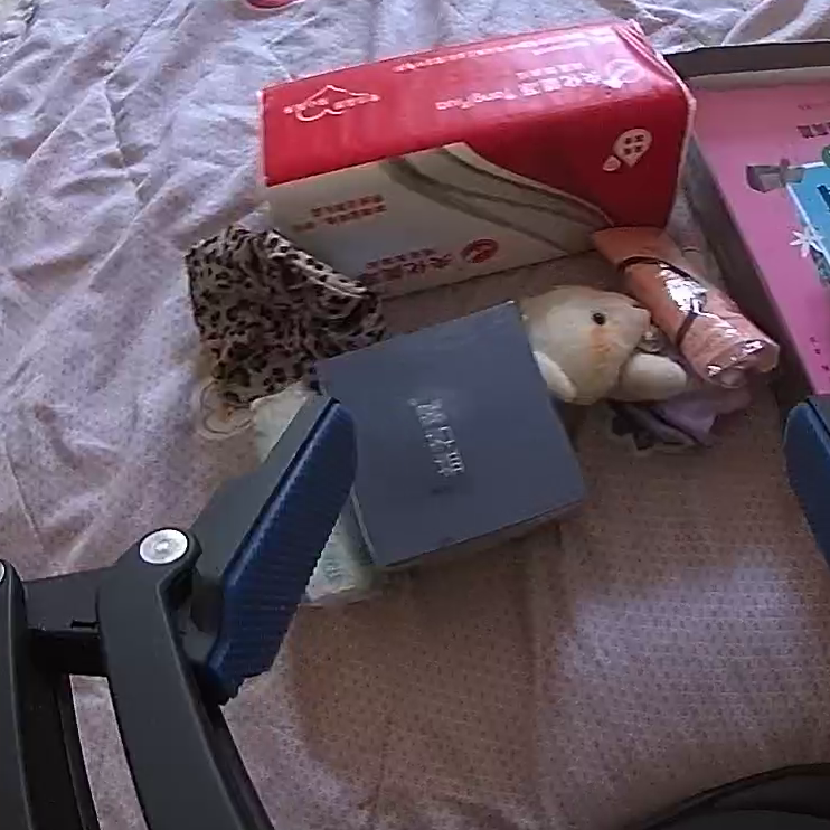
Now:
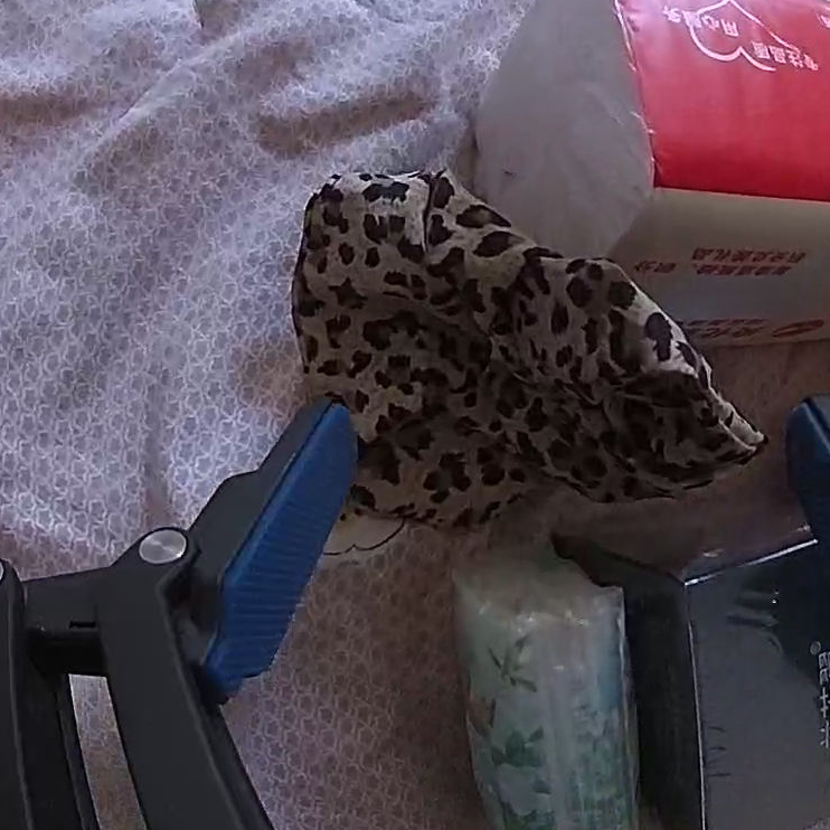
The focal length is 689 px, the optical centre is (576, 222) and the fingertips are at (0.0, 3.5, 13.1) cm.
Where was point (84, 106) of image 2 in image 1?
[92, 256]
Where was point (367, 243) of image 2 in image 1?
[206, 266]
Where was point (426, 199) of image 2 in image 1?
[225, 237]
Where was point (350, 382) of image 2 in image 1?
[221, 340]
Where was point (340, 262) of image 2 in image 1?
[200, 281]
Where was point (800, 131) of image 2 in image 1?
[353, 135]
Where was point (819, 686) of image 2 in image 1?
[424, 430]
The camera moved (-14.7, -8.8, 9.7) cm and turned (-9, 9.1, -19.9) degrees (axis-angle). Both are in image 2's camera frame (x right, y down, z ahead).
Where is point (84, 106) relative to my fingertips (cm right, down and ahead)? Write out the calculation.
Match in image 1: (92, 256)
Lens distortion: too large to triangulate
Depth by eye ≈ 14.3 cm
Right of the camera ≈ -12.7 cm
Down from the camera ≈ -3.0 cm
Offset = (right, down, depth) - fingertips = (-12.7, -3.0, 14.3) - (0.0, 3.5, 13.1) = (-12.7, -6.5, 1.2) cm
Between the fingers? no
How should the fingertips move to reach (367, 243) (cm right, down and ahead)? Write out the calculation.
Match in image 1: (206, 266)
Lens distortion: too large to triangulate
Depth by eye ≈ 13.9 cm
Right of the camera ≈ -4.4 cm
Down from the camera ≈ 0.4 cm
Offset = (right, down, depth) - fingertips = (-4.4, 0.4, 13.9) - (0.0, 3.5, 13.1) = (-4.4, -3.1, 0.8) cm
Between the fingers? no
